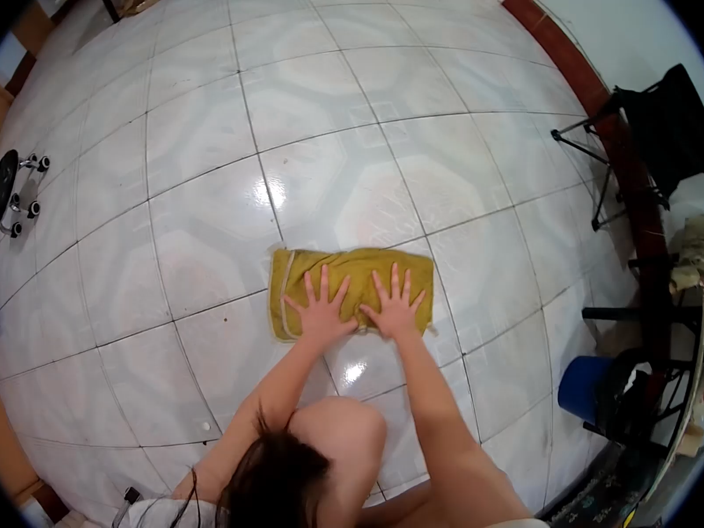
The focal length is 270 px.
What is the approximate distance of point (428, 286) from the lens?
0.579 m

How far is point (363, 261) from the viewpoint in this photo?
0.563 m

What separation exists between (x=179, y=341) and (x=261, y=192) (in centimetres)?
38.4

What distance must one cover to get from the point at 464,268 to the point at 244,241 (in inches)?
19.52

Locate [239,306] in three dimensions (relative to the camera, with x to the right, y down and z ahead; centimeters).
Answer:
(-23.2, 8.9, 52.5)

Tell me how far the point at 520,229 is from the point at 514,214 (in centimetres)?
4.3

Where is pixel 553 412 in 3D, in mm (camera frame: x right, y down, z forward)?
(677, 497, 618)

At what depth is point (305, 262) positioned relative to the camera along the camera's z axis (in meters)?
0.539

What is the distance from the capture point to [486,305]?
0.601 m

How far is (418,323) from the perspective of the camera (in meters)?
0.561

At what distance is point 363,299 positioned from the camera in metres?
0.550

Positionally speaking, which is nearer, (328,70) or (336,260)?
(336,260)

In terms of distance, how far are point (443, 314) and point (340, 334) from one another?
0.242m

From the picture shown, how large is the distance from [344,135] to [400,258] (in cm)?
31.9

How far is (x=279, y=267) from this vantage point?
0.537 metres

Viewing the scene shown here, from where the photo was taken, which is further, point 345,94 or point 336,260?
point 345,94

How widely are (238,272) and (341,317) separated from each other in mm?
232

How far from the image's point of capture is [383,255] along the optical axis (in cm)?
57.2

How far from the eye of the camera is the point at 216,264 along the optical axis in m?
0.526

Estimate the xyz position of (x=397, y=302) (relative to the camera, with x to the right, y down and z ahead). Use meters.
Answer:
(0.095, 0.080, 0.554)
